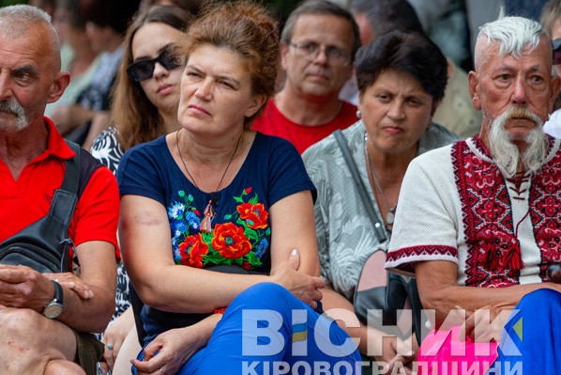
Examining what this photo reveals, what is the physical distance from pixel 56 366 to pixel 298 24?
13.5ft

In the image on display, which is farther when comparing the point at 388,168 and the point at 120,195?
the point at 388,168

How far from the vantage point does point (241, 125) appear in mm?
8848

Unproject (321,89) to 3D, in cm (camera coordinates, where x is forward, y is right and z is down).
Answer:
(1132, 16, -39)

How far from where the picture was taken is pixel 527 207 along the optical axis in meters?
8.81

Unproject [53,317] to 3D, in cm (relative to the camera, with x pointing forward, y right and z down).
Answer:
(774, -62, 35)

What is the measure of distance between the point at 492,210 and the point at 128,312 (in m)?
1.67

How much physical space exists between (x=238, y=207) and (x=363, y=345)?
0.86 metres

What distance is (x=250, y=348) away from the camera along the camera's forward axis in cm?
766

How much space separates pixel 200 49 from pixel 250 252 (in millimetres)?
666

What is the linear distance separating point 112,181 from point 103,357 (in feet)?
3.85

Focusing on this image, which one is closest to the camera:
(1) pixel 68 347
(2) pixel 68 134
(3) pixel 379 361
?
(1) pixel 68 347

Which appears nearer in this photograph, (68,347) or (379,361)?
(68,347)

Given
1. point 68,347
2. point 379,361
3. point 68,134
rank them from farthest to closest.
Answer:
point 68,134
point 379,361
point 68,347

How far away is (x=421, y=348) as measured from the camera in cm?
848

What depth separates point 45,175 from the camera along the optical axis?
8.42 m

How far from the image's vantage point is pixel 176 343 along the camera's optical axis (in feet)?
26.1

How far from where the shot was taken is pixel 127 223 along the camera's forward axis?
28.0 ft

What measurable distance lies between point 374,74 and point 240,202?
1553 millimetres

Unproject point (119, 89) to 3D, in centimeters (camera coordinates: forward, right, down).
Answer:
(1064, -60, -36)

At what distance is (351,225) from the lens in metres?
10.0

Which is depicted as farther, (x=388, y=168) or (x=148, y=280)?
(x=388, y=168)

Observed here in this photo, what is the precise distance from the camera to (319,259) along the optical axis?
30.7 ft
